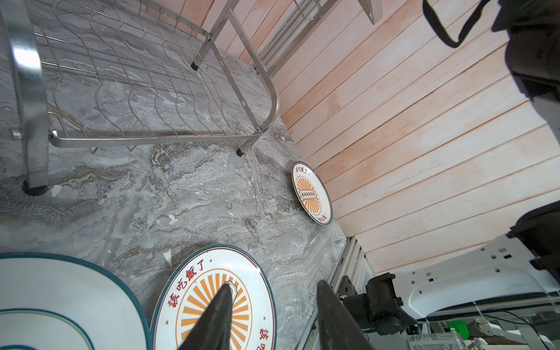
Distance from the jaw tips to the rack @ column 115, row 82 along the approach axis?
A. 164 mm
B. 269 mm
B. 269 mm
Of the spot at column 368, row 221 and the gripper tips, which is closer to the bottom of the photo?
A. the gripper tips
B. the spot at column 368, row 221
A. the gripper tips
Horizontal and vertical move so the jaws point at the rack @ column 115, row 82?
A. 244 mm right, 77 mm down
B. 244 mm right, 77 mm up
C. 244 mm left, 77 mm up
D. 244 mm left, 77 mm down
C. 244 mm left, 77 mm up
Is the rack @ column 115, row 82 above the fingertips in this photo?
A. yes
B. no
A. yes
